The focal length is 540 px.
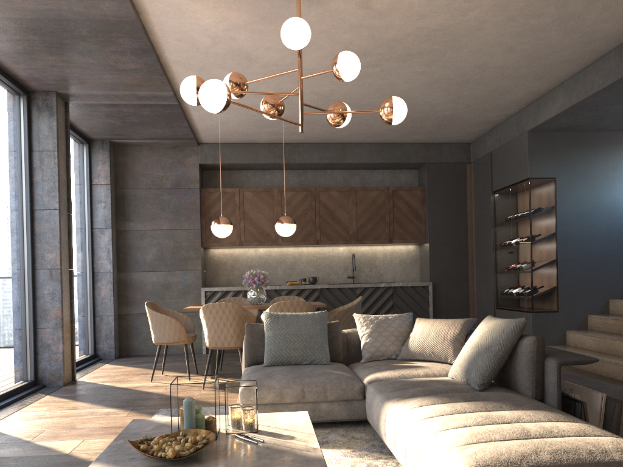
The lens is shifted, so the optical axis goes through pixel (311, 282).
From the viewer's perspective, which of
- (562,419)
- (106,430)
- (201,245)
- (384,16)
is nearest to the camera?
(562,419)

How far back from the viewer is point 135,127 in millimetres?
6781

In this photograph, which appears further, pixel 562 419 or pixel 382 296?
pixel 382 296

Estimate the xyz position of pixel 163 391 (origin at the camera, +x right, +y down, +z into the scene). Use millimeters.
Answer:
(-1404, 1035, 5092)

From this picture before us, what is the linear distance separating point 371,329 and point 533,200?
3.33 meters

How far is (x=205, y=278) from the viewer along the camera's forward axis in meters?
8.29

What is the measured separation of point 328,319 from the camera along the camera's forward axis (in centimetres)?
571

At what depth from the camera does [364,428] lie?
3627 millimetres

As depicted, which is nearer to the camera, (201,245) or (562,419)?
(562,419)

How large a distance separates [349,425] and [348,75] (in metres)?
2.34

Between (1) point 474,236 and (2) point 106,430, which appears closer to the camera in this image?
(2) point 106,430

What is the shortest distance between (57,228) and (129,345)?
2.69 meters

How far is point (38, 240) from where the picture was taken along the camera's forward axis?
17.8 feet

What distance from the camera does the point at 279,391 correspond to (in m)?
3.57

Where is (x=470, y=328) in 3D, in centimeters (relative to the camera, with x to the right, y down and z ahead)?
(123, 36, 415)

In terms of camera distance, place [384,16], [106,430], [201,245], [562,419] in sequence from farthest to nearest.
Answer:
[201,245] > [384,16] > [106,430] > [562,419]

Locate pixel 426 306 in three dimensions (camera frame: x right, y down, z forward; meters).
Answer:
(1.72, 0.35, 8.02)

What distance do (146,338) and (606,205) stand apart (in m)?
6.33

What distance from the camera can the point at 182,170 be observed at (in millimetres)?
7773

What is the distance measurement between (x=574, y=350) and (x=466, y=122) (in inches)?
125

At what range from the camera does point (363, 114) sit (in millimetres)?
6613

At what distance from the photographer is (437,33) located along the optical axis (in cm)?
447

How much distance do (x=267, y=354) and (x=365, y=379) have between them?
80 cm
